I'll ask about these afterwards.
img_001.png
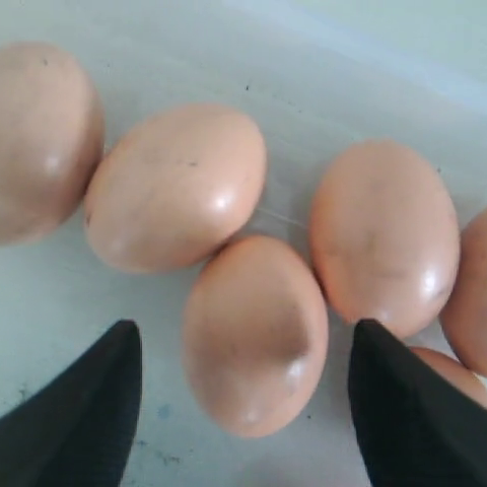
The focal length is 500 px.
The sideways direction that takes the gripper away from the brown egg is right.
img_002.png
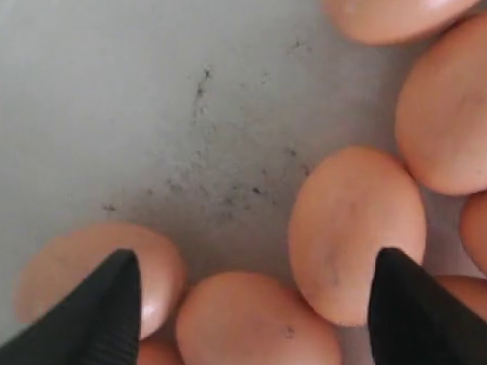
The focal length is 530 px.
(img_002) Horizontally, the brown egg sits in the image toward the right.
